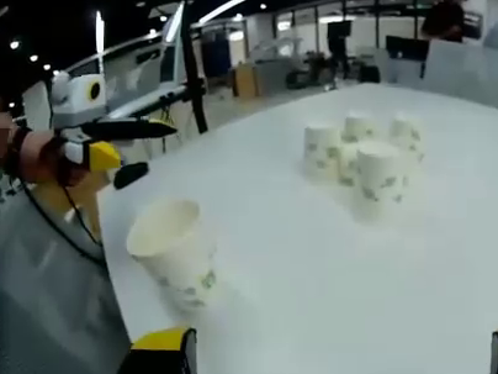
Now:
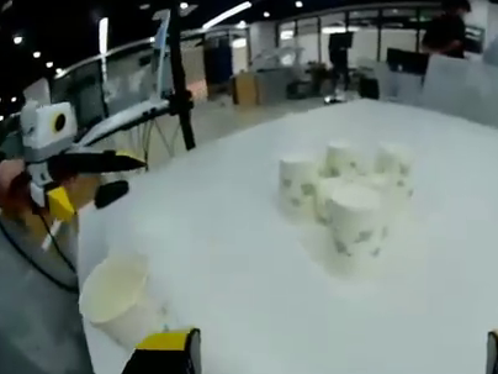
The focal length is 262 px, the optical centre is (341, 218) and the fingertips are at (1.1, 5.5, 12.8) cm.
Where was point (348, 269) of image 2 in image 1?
[374, 215]
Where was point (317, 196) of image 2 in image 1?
[340, 159]
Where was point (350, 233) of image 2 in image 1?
[377, 180]
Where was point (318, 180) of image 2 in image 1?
[341, 144]
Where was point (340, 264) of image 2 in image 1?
[367, 210]
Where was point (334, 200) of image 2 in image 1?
[362, 152]
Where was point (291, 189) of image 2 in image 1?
[316, 152]
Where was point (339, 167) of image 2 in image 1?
[357, 134]
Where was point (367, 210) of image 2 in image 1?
[391, 158]
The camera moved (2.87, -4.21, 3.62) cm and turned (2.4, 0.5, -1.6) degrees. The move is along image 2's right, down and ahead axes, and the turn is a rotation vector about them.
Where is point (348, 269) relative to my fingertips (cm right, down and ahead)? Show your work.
Match in image 1: (374, 215)
Lens distortion: small
Without the rotation = (374, 215) rotated by (-2.4, -0.5, 1.6) degrees = (372, 227)
Parallax in y = 227 - 269 = -42 px
Pixels from centre = 227 - 218 = 9 px
Depth = (focal length * move down - pixels from centre * move ahead) / parallax = (262 * (-4.21) - 9 * 3.62) / (-42) = (-1103.02 - 32.58) / (-42) = -1135.6 / (-42) = 27.0 cm
Right of the camera = (x - centre x) * depth / focal length = (348 - 341) * 27.0 / 262 = 0.7 cm
Down from the camera = (y - centre y) * depth / focal length = (269 - 218) * 27.0 / 262 = 5.3 cm
From the fingertips = (right, down, depth) - fingertips = (0.7, 5.3, 27.0) - (1.1, 5.5, 12.8) = (-0.4, -0.2, 14.2) cm
Would the fingertips close on that exact spot? no
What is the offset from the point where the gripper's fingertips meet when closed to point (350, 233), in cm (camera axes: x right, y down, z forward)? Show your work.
Match in image 1: (377, 180)
Lens distortion: small
Without the rotation = (377, 180) rotated by (-2.4, -0.5, 1.6) degrees = (375, 192)
Parallax in y = 192 - 233 = -41 px
Pixels from centre = 192 - 218 = -26 px
Depth = (focal length * move down - pixels from centre * move ahead) / parallax = (262 * (-4.21) - (-26) * 3.62) / (-41) = (-1103.02 - (-94.12)) / (-41) = -1008.9 / (-41) = 24.6 cm
Right of the camera = (x - centre x) * depth / focal length = (350 - 341) * 24.6 / 262 = 0.8 cm
Down from the camera = (y - centre y) * depth / focal length = (233 - 218) * 24.6 / 262 = 1.4 cm
From the fingertips = (right, down, depth) - fingertips = (0.8, 1.4, 24.6) - (1.1, 5.5, 12.8) = (-0.3, -4.1, 11.8) cm
Would the fingertips close on that exact spot? no
